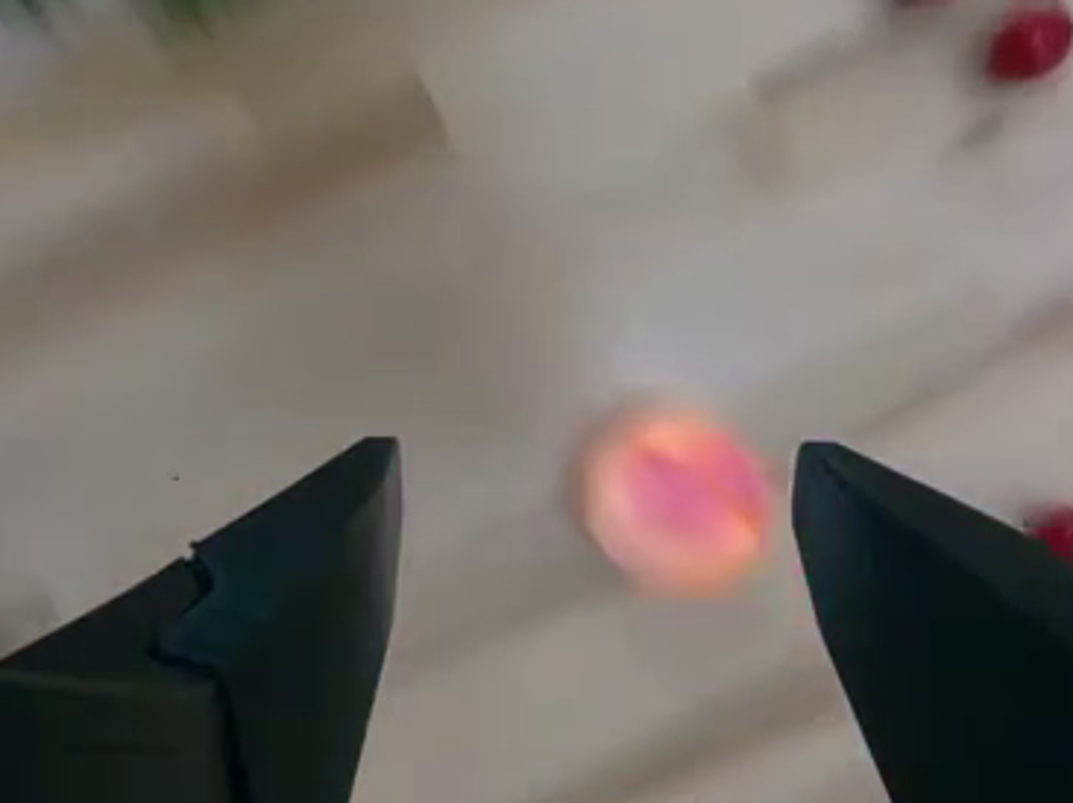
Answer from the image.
As far as I can tell, the ball @ (x=675, y=499) is 30.6 cm from the camera.
The ball @ (x=675, y=499) is roughly 6.6 cm across.
